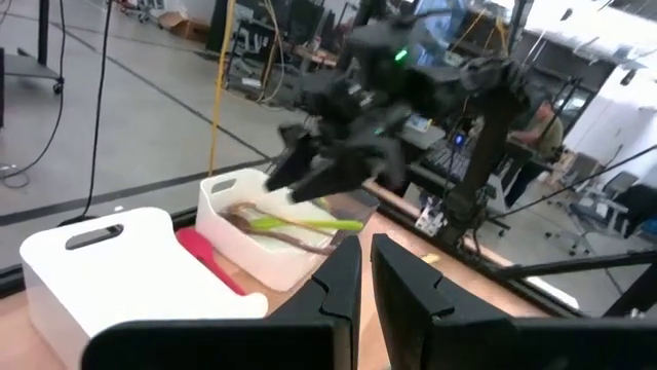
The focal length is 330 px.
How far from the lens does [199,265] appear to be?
0.388 metres

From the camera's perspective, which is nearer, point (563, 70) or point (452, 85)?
point (452, 85)

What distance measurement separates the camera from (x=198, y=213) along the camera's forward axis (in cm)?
48.8

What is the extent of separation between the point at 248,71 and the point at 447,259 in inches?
205.11

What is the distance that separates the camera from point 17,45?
9.385 ft

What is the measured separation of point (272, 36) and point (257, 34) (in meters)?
0.241

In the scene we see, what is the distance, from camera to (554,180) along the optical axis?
13.844 ft

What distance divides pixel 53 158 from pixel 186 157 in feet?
2.704

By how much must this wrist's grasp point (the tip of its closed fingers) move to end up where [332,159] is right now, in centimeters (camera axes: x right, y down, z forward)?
(-0.9, -4.8, 23.1)

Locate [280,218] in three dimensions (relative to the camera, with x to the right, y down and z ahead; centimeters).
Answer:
(-8.4, 5.0, 55.8)

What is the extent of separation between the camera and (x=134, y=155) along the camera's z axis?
2355 millimetres

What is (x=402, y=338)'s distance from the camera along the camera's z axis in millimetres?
73

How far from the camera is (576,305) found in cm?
77.3

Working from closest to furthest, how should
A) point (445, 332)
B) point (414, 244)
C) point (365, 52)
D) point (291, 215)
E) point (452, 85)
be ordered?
point (445, 332), point (365, 52), point (452, 85), point (291, 215), point (414, 244)

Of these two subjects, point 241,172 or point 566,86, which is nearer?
point 241,172

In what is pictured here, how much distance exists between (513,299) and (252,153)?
275.9cm

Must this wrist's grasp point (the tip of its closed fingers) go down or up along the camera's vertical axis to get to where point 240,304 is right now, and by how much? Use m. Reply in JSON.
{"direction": "down", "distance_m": 0.106}

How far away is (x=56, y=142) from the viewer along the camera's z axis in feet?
7.003

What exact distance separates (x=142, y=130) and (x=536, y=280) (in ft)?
9.545

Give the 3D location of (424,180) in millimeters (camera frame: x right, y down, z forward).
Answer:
(317, -28, 1130)

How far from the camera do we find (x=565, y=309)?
2.407 feet

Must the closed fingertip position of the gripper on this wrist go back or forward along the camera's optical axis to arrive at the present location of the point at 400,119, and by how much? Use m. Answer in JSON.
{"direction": "forward", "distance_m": 0.294}

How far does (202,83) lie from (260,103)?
0.783 m

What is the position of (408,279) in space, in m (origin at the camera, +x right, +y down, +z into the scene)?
(0.017, 0.020, 0.074)

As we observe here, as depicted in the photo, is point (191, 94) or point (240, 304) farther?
point (191, 94)

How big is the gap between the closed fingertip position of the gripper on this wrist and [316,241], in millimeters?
430

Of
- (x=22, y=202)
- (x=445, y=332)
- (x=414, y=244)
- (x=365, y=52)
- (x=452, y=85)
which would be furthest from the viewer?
(x=22, y=202)
